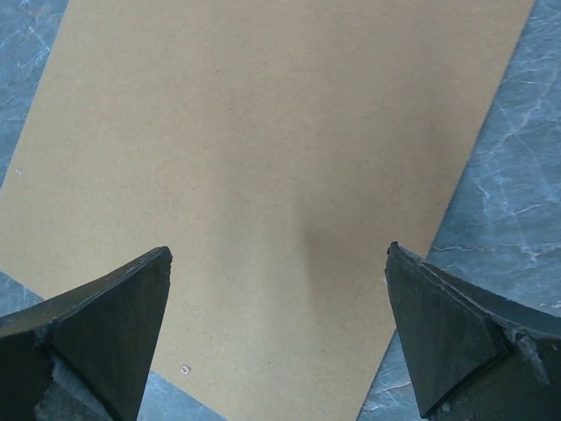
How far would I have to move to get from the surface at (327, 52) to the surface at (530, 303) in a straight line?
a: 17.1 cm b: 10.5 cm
a
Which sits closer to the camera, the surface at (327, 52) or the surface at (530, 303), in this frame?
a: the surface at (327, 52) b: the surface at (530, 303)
b
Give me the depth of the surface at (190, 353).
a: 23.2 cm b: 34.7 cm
a
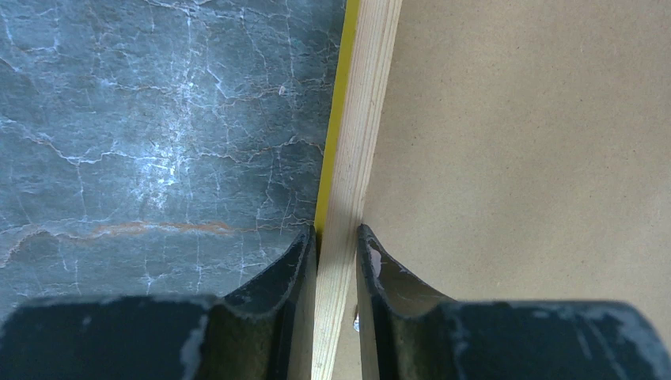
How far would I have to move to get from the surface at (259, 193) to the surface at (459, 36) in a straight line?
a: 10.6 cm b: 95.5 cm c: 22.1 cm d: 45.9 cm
a
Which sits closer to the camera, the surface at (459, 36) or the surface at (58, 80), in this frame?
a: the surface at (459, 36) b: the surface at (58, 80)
b
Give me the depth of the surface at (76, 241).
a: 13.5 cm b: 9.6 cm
a
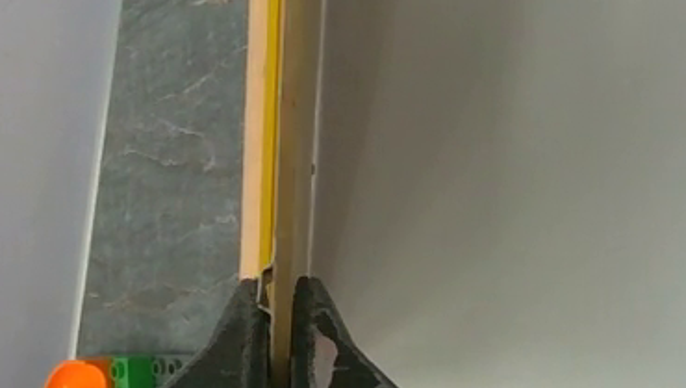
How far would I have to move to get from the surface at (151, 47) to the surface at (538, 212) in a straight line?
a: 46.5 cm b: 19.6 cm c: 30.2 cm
c
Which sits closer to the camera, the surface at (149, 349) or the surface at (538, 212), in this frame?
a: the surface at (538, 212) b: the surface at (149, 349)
a
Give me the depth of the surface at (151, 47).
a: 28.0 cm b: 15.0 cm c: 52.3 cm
c
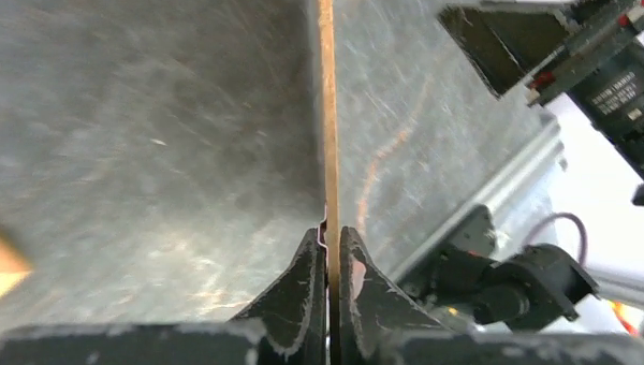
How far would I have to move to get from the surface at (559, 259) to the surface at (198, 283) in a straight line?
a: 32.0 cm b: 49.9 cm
a
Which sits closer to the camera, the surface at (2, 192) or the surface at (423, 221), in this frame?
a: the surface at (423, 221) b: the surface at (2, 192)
b
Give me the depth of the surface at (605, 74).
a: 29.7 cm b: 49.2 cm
a
